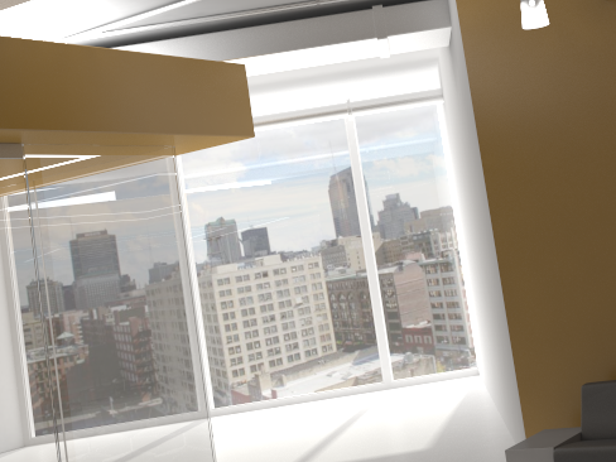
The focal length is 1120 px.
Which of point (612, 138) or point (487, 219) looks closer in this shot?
point (612, 138)

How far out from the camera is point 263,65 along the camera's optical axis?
1141 centimetres

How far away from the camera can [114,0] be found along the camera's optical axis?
31.8ft

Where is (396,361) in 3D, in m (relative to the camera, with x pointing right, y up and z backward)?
(1.40, -2.03, -17.59)

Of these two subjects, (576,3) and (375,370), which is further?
(375,370)

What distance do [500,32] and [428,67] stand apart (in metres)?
5.92

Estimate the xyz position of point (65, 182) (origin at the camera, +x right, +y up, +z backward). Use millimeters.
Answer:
(-1953, 403, -9305)

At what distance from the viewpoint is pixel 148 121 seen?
9.45 meters

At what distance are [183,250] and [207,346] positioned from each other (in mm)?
7738

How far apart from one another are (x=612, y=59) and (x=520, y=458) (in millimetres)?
3220

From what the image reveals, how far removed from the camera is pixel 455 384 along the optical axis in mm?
16766

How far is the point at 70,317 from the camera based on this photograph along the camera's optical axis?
30.1 feet

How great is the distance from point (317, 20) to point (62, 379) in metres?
4.18

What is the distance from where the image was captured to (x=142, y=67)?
9.48 m

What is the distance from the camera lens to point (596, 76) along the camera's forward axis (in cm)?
888

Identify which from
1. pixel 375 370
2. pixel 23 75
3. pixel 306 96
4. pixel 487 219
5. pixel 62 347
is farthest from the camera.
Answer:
pixel 375 370

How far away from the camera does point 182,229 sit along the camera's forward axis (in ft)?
34.0

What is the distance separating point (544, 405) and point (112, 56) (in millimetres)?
4575

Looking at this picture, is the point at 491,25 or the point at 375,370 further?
the point at 375,370

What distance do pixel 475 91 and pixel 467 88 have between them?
1.03 ft

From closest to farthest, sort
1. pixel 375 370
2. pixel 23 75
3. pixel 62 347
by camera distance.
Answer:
pixel 23 75, pixel 62 347, pixel 375 370

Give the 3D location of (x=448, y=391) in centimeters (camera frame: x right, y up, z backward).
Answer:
(200, -228, -1598)

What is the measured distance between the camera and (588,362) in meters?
9.07
